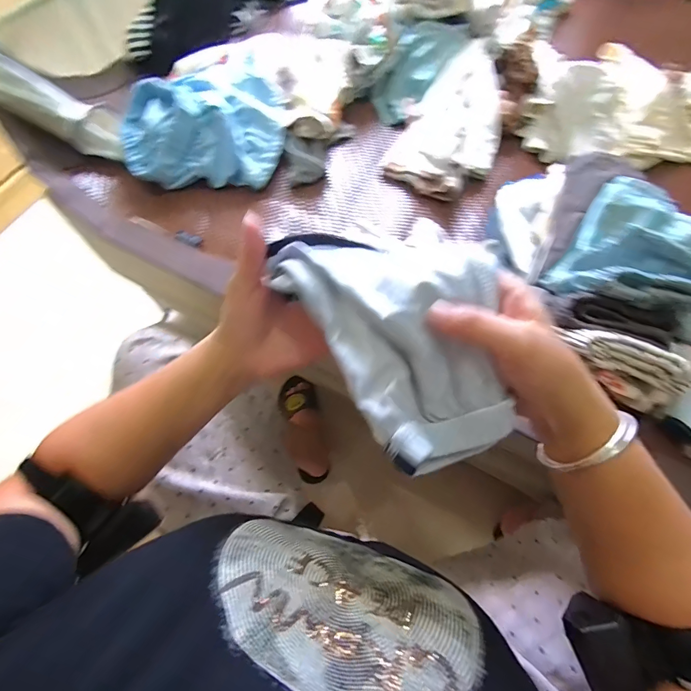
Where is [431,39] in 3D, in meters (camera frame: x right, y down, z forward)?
(0.147, -0.522, 0.651)

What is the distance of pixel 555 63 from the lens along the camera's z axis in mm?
610

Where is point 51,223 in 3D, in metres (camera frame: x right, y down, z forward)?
(-0.912, -0.379, 1.183)

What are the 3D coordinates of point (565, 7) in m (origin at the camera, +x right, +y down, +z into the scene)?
(0.425, -0.652, 0.736)

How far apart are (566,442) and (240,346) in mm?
248

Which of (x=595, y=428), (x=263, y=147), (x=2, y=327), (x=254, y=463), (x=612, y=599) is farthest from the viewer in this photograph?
(x=2, y=327)

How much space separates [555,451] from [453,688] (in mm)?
153

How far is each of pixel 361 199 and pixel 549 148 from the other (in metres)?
0.30

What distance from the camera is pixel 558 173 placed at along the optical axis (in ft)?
1.65

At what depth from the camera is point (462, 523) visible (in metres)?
1.43

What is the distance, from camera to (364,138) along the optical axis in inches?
24.09

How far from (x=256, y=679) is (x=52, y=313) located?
1.45 metres

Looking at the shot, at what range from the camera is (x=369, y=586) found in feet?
0.83

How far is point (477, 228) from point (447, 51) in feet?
1.14

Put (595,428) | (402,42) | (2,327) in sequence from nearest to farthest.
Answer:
(595,428) < (402,42) < (2,327)

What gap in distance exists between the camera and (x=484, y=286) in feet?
0.80

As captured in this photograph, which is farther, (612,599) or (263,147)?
(263,147)

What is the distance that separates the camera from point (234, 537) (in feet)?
0.84

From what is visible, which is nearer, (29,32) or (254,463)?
(254,463)

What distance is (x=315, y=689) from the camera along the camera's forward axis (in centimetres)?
18.5

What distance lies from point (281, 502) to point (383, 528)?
1137mm

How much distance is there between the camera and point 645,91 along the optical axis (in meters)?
0.59
